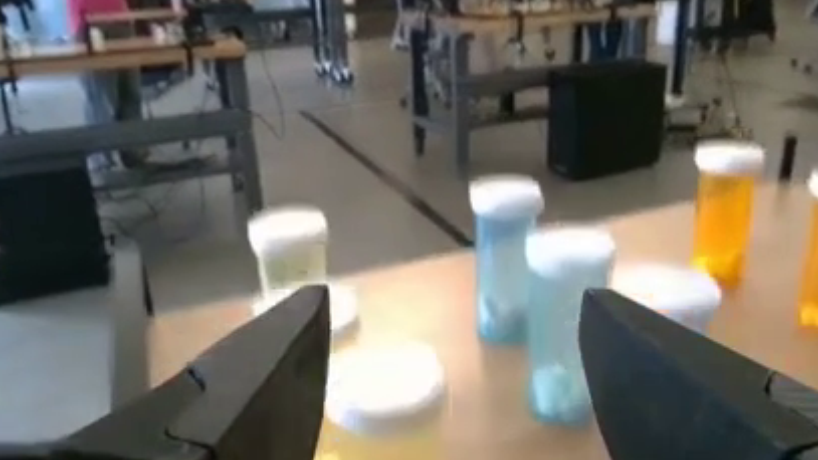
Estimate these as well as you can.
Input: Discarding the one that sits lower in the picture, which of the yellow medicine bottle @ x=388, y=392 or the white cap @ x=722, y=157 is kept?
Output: the white cap
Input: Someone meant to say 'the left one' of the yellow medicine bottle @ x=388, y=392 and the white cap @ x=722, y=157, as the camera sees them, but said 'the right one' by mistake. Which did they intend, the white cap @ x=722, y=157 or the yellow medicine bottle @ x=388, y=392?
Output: the yellow medicine bottle
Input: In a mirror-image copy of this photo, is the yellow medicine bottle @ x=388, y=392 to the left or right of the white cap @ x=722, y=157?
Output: right
